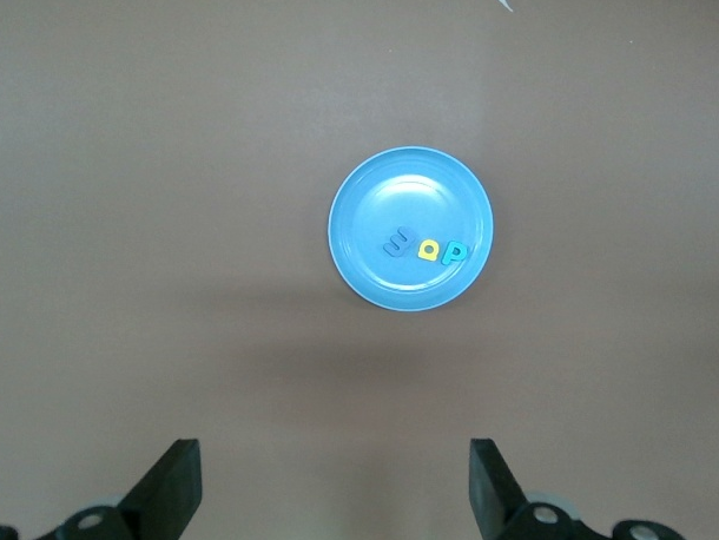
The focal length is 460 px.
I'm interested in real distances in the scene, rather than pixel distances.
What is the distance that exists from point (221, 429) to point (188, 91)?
0.431 metres

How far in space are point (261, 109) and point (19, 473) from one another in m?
0.586

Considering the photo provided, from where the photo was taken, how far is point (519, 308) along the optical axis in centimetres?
58.8

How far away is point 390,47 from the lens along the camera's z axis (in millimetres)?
532

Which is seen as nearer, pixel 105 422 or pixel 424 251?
pixel 424 251

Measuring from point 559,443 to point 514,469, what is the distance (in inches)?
2.82

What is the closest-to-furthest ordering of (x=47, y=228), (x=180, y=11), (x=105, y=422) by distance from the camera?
1. (x=180, y=11)
2. (x=47, y=228)
3. (x=105, y=422)

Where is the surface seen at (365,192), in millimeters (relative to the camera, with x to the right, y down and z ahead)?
(8, -93, 555)

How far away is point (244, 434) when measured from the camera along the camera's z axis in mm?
614

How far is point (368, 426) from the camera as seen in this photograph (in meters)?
0.614

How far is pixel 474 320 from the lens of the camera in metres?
0.590

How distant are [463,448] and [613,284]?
0.296m

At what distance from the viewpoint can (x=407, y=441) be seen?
619 millimetres

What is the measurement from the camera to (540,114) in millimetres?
547

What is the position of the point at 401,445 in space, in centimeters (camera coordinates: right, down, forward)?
(5.7, 24.0, 62.0)

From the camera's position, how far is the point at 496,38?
20.93 inches

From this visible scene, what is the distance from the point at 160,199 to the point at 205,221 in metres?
0.059

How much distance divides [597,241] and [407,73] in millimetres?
315

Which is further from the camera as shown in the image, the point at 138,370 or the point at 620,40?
the point at 138,370

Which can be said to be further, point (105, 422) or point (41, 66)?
point (105, 422)

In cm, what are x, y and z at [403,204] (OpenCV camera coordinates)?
(5.4, -8.0, 55.9)

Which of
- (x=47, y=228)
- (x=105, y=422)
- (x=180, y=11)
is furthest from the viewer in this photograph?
(x=105, y=422)

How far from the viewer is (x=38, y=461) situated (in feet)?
2.024
